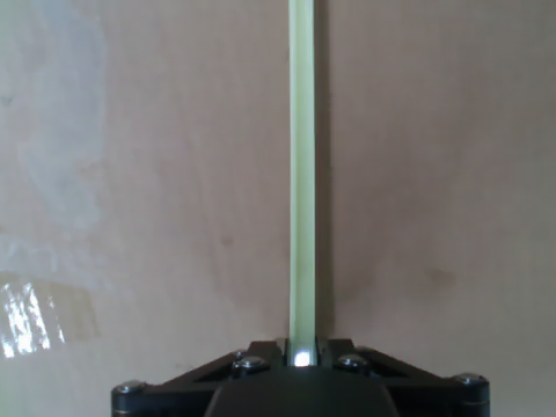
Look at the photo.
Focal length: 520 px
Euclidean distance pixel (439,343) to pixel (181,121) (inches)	6.7
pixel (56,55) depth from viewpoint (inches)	9.5
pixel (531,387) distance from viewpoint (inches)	10.7
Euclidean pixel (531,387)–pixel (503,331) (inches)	1.4
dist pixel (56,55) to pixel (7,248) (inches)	3.7
